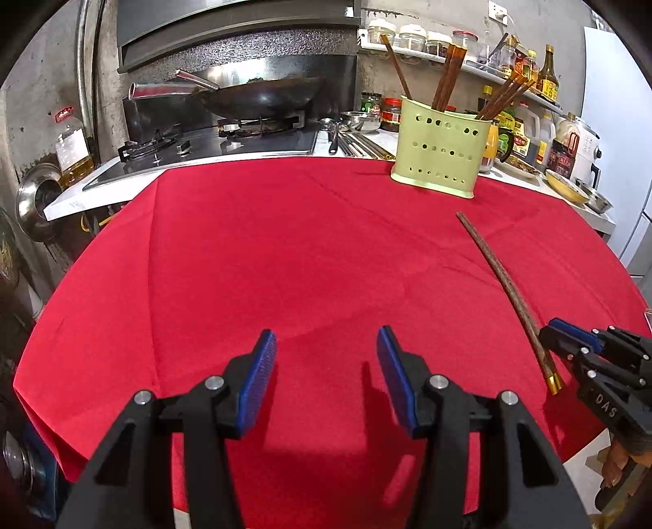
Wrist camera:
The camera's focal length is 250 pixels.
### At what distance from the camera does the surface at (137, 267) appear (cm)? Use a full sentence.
The surface at (137, 267) is at a depth of 21.1 centimeters.

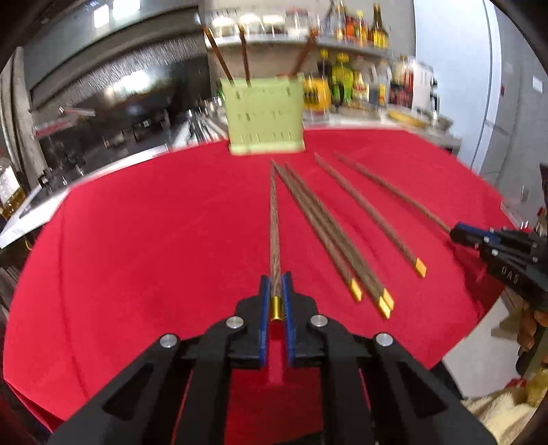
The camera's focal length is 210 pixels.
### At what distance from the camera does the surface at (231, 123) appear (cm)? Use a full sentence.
The surface at (231, 123) is at a depth of 33.1 centimeters.

